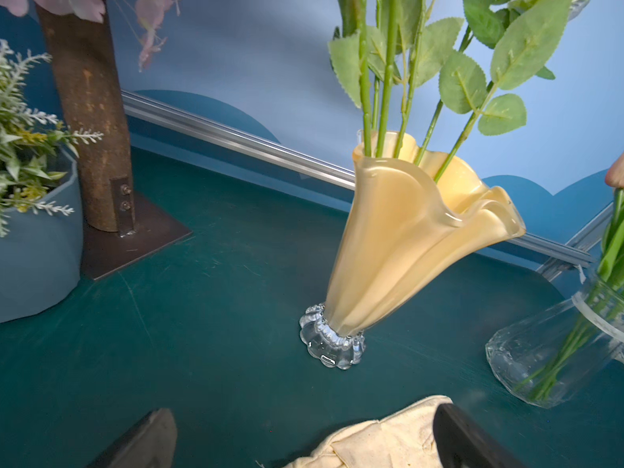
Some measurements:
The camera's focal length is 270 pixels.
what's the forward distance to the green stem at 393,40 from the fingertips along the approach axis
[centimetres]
That'd be 18.3 centimetres.
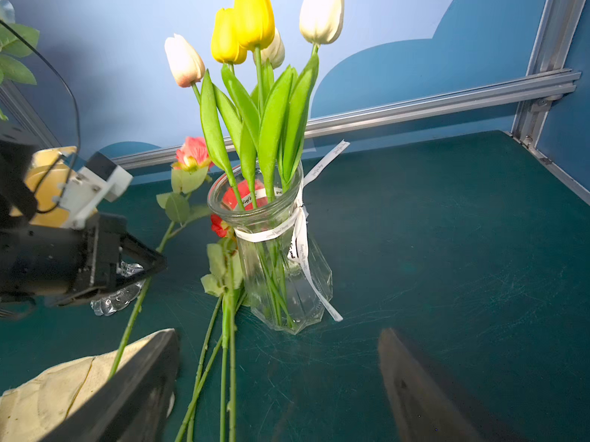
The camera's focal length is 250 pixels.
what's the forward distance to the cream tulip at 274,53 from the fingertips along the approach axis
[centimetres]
That'd be 21.4 centimetres.
